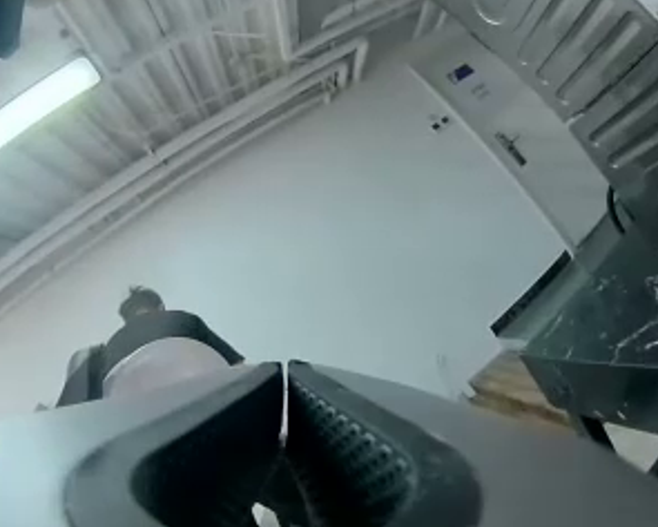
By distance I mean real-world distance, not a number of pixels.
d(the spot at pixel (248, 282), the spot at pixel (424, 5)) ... 2.69 meters
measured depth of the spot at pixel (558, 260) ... 2.38 meters
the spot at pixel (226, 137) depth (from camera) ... 2.19 meters
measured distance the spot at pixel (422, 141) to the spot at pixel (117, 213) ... 2.42 meters
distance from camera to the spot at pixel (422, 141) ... 2.49 meters
